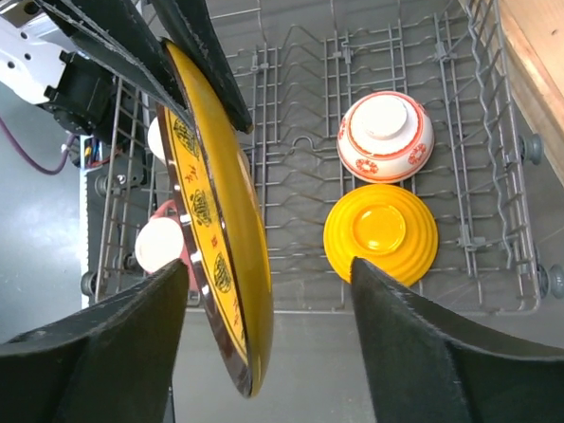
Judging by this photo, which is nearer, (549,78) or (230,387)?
(549,78)

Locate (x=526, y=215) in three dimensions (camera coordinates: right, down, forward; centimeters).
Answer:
(21.1, 0.4, 31.9)

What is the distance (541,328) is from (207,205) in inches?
14.45

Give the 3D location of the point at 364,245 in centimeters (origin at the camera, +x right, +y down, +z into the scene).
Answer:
(8.6, 3.5, 38.7)

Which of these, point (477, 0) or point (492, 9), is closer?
point (492, 9)

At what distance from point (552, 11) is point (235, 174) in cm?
52.9

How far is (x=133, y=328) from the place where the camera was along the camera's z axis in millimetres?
89

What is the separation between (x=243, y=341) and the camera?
17.8 cm

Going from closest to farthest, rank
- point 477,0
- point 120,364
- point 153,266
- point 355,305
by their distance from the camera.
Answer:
1. point 120,364
2. point 355,305
3. point 153,266
4. point 477,0

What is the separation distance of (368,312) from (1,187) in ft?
2.329

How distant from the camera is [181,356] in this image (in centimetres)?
46.7

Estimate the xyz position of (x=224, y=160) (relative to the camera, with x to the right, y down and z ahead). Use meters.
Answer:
(-0.016, -0.014, 0.103)

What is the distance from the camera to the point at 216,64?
0.410 ft

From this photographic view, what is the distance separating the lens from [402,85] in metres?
0.472

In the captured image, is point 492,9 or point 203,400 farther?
point 203,400

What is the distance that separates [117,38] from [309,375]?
40.2 centimetres

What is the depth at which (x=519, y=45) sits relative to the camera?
1.306 ft

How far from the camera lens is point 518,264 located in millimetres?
324

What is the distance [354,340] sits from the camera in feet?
1.373

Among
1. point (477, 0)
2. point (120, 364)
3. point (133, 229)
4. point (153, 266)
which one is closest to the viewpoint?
point (120, 364)

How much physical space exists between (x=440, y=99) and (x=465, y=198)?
0.126m

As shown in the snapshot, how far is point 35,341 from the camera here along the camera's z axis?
70mm
